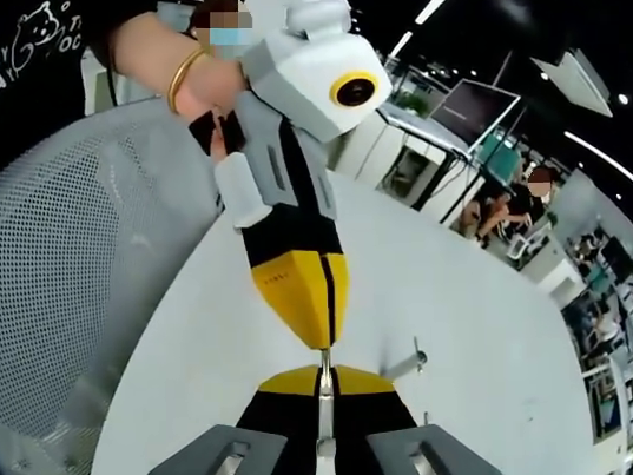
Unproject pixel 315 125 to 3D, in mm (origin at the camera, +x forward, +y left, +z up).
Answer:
(144, 1, 69)

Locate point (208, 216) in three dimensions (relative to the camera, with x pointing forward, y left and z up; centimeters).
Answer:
(31.0, 14.3, 3.0)

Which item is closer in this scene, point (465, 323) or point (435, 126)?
point (465, 323)

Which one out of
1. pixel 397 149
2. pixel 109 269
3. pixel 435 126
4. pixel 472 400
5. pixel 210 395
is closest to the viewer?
pixel 210 395

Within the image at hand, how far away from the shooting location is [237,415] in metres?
0.157

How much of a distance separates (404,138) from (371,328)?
6.072ft

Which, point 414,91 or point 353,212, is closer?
point 353,212

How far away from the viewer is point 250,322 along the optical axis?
0.745 feet

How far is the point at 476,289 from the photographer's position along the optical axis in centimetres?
42.8

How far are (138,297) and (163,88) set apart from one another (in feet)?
0.738

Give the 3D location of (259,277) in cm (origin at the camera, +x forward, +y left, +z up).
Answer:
(9.9, 2.3, -1.6)

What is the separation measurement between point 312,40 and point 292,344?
241 millimetres

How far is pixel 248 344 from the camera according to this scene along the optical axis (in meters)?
0.209

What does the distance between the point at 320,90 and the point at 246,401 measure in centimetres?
22.8

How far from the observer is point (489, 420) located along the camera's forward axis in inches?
8.37

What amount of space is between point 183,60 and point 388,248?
380 mm

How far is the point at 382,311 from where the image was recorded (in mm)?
298

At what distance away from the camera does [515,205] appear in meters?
1.794

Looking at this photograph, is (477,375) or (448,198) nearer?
(477,375)

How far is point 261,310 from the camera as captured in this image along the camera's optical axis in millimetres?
241

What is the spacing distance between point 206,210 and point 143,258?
0.350 ft

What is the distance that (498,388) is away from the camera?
25.9 cm

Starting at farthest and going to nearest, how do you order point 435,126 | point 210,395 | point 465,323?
point 435,126 → point 465,323 → point 210,395
